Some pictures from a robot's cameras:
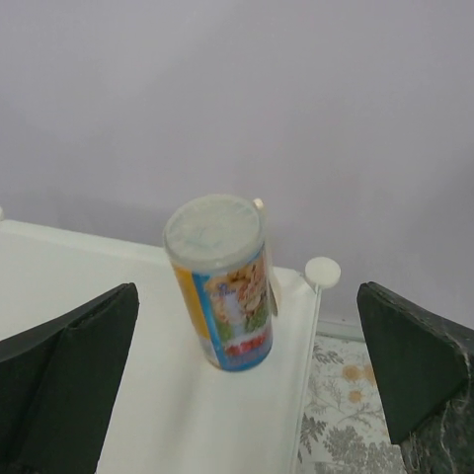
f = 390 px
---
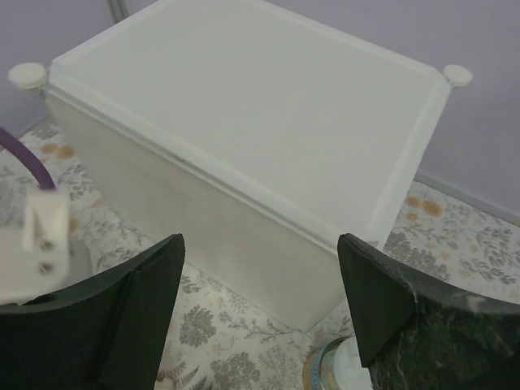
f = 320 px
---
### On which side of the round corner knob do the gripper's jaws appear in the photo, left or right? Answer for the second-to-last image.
left

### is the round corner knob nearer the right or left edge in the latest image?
left

